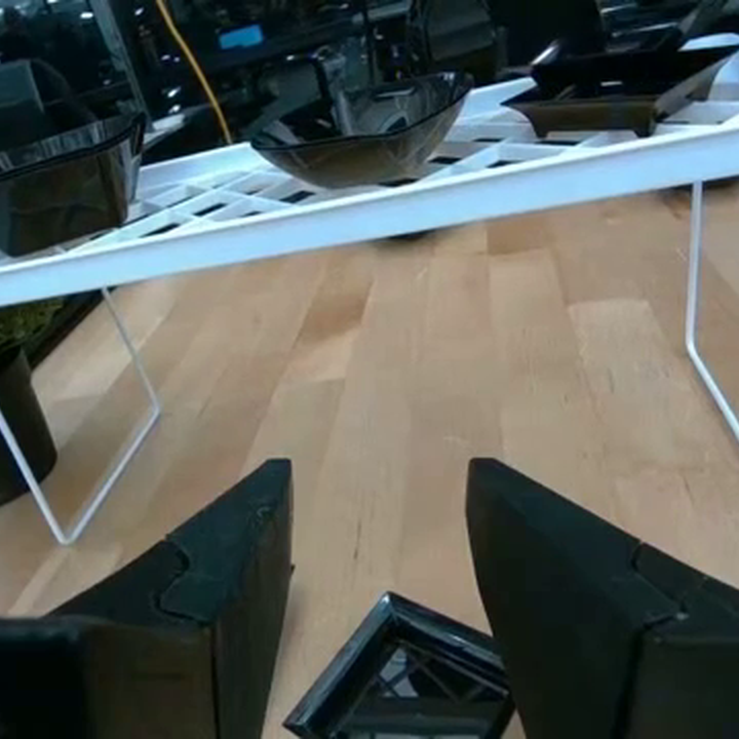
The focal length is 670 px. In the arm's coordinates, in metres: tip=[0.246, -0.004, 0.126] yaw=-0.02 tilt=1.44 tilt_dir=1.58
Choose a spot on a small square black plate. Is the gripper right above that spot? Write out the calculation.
Small square black plate: pixel (409, 684)
Going straight down, the gripper lands: below the picture
Gap right in the picture ≈ -0.008 m
Gap up in the picture ≈ 0.063 m
Picture right, in the arm's axes = (cos(yaw), sin(yaw)) = (cos(-0.02), sin(-0.02)) = (1.000, -0.020)
Picture up, in the arm's axes = (-sin(yaw), cos(yaw)) = (0.020, 1.000)
Move = gap right * picture right + gap up * picture up = -0.008 * (1.000, -0.020) + 0.063 * (0.020, 1.000) = (-0.007, 0.063) m
Target = tip + move = (0.246, -0.004) + (-0.007, 0.063) = (0.239, 0.059) m
Distance to move = sqrt((-0.007)^2 + 0.063^2) = 0.063 m
Lined up (within 0.02 m)? 0.063 >= 0.02, so no
